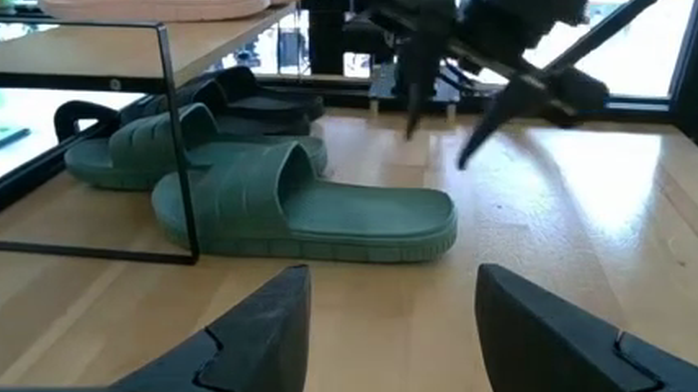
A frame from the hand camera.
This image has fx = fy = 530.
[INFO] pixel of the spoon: Not in view.
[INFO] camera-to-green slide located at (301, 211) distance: 0.428 m.
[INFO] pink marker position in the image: Not found.
